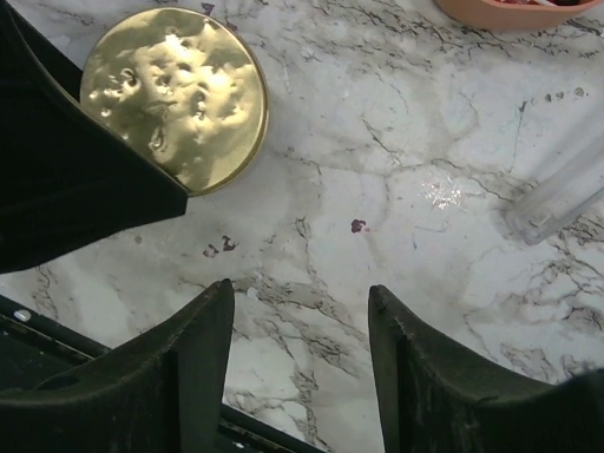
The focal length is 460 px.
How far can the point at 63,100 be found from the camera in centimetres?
14.3

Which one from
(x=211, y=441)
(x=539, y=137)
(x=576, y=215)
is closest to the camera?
(x=211, y=441)

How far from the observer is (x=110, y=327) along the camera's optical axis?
0.950ft

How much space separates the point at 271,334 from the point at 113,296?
10.0cm

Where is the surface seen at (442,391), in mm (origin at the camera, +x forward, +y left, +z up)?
(66, -21, -24)

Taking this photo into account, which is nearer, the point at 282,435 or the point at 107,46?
the point at 107,46

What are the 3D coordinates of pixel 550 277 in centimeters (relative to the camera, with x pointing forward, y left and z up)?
(28.5, -15.7, -3.2)

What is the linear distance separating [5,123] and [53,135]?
0.014m

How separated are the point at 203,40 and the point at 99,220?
91 millimetres

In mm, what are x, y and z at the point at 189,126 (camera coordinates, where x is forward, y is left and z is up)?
(211, 51, 45)

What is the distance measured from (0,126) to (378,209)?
0.198 meters

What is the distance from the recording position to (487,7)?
232 millimetres

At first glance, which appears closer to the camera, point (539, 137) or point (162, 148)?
point (162, 148)

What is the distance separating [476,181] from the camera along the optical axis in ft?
0.917

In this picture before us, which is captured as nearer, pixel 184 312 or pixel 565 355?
pixel 184 312

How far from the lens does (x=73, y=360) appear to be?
29.4cm

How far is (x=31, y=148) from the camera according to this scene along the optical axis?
147mm

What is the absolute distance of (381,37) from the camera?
271 mm

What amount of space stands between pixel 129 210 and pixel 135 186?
10 millimetres

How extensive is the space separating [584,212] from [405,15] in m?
0.163

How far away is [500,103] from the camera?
10.82 inches

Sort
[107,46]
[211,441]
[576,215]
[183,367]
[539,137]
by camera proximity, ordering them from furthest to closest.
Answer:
[539,137] > [576,215] > [107,46] > [211,441] > [183,367]

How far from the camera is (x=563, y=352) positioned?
290 mm
